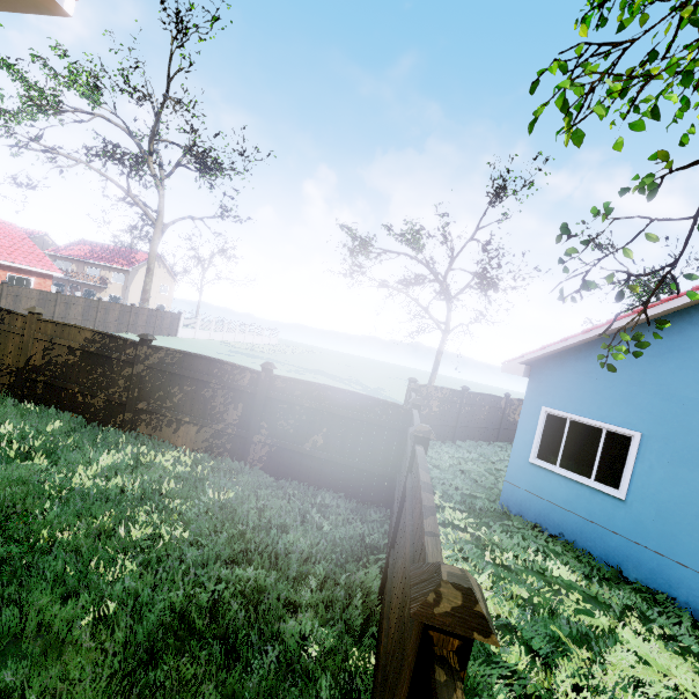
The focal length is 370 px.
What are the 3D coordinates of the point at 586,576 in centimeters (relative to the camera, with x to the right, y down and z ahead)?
(454, 437, 709)

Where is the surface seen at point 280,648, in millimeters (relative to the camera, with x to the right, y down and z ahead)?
(-754, 3263, 3974)

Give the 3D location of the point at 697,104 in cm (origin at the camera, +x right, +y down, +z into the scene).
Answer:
(395, -278, 430)

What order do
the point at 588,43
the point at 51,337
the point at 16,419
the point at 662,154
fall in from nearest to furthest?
the point at 588,43
the point at 662,154
the point at 16,419
the point at 51,337

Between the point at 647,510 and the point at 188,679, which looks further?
the point at 647,510

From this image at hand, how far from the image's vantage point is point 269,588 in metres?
4.69

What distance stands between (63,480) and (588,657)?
8171 mm

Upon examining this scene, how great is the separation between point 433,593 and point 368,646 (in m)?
3.69

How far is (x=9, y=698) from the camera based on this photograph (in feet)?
9.26

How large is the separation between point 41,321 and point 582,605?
12949 mm

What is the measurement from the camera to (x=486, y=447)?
16416 millimetres

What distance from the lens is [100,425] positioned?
8.65 meters

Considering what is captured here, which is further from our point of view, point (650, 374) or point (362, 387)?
point (362, 387)

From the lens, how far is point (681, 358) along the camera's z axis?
7209 millimetres

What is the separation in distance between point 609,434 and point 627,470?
0.76 meters

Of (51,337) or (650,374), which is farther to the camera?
(51,337)

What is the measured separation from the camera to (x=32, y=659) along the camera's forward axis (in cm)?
328

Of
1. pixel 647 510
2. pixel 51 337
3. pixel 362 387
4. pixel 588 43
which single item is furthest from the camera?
pixel 362 387

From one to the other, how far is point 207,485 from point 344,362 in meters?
51.1

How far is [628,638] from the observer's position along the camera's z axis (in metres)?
5.39

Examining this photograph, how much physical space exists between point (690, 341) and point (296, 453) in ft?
26.7

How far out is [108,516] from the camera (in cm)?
537

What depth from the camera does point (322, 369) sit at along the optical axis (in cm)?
3772
